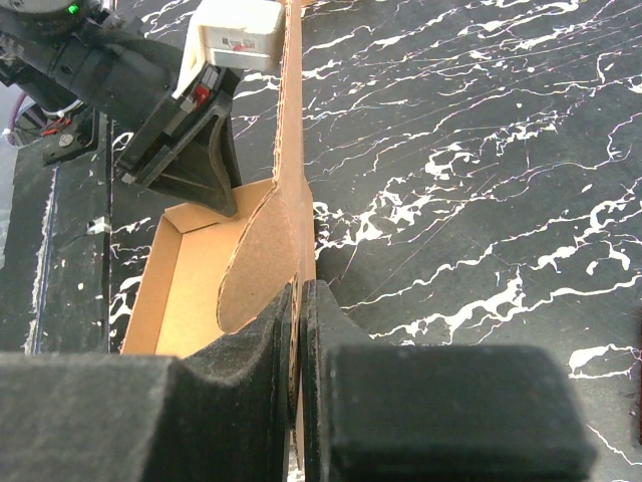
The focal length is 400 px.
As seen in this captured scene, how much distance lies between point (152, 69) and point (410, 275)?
228 mm

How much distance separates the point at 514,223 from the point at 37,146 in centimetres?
56.0

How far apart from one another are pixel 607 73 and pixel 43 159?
615 millimetres

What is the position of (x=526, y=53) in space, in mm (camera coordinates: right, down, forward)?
(203, -189, 388)

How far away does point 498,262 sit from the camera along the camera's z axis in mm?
292

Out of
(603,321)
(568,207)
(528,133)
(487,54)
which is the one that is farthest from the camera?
(487,54)

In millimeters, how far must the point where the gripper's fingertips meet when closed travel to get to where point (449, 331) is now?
166

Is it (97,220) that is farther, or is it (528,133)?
(97,220)

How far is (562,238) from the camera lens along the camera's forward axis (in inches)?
11.42

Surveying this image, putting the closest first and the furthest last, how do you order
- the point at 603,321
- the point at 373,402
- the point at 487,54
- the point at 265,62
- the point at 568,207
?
the point at 373,402, the point at 265,62, the point at 603,321, the point at 568,207, the point at 487,54

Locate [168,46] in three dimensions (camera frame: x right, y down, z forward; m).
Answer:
(-0.103, -0.133, 0.263)

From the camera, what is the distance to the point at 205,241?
0.352 m

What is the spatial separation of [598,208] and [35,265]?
0.513 meters

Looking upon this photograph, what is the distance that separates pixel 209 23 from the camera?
21.2 cm

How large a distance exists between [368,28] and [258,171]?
228 mm

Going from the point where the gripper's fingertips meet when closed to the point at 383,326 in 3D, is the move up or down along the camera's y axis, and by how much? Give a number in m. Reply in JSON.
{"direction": "down", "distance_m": 0.043}

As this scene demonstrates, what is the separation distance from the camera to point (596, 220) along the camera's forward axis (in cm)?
29.1

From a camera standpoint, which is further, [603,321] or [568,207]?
[568,207]

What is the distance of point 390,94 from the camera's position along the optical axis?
40.1 centimetres

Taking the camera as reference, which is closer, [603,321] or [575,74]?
[603,321]

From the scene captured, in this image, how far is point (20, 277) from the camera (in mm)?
395

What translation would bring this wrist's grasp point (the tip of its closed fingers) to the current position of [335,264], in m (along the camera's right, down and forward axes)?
(0.019, -0.001, 0.172)

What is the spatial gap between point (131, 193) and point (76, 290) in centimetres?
11.3

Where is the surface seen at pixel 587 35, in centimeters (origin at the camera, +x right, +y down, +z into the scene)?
(25.9, -20.3, 38.0)

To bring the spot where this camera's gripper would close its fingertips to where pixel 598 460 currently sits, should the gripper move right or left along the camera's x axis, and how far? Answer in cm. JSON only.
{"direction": "right", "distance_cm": 2.8}

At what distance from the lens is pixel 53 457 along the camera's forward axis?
0.095 feet

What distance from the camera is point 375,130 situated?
38.2 centimetres
